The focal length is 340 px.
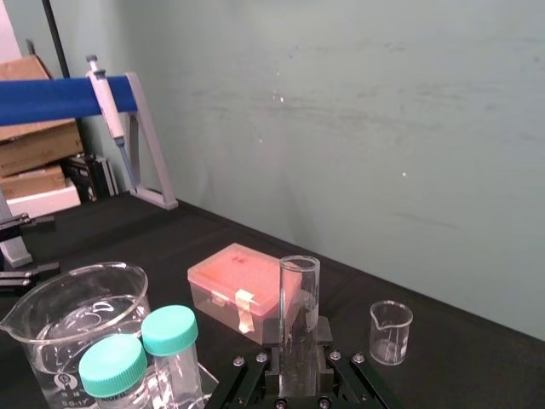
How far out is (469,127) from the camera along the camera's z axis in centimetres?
57.4

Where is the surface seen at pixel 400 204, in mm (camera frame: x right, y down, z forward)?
(264, -11, 708)

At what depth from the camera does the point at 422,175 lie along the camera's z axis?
0.656 metres

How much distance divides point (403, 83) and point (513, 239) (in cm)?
34.3

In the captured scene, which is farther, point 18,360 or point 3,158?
point 3,158

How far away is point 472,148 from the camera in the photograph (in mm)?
582

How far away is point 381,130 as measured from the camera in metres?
0.681

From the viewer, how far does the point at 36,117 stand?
0.543 meters

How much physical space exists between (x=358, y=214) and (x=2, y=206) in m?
0.670

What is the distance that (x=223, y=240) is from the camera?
57.9 centimetres

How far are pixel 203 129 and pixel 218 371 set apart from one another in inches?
34.46

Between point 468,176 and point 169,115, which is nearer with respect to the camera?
point 468,176

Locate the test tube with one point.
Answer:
[300,290]

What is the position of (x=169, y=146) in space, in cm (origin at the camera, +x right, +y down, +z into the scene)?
(-39.4, -23.4, 124.5)

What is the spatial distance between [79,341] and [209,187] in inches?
38.22

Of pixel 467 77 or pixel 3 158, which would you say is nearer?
pixel 467 77

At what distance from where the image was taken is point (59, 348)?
0.707 feet

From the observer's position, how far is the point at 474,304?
67.0 cm
